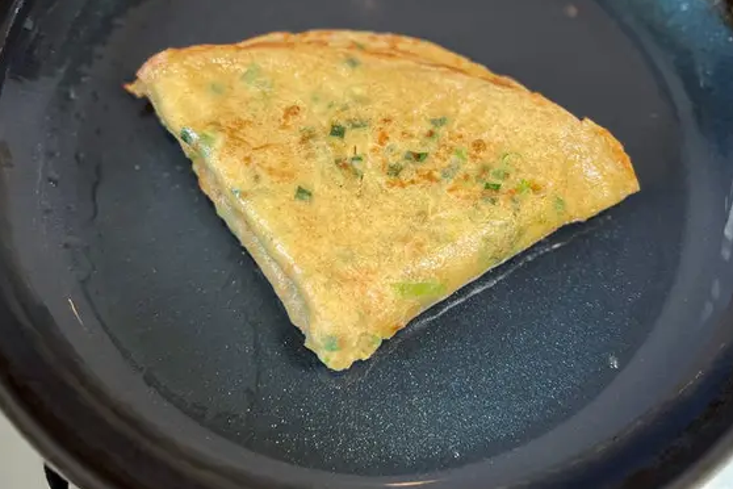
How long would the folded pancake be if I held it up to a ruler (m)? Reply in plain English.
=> A ruler laid along the folded pancake would read about 0.165 m.
